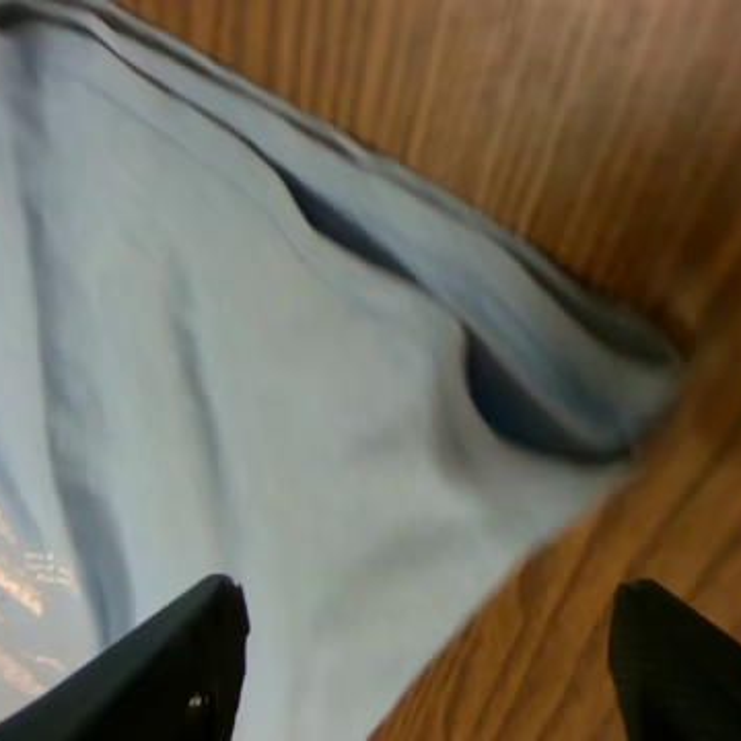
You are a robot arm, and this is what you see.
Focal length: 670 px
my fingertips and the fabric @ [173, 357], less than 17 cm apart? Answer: Yes
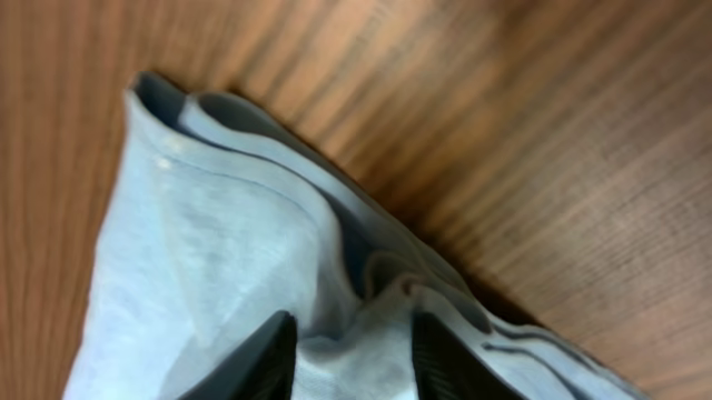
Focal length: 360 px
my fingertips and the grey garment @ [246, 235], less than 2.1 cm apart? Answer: No
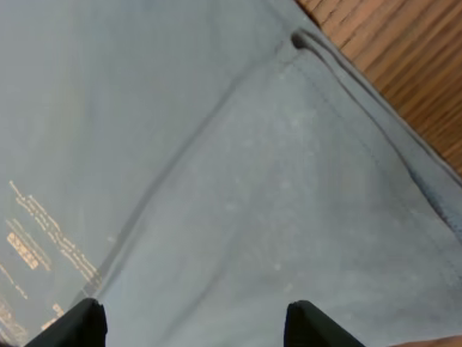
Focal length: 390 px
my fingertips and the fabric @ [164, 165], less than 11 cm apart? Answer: No
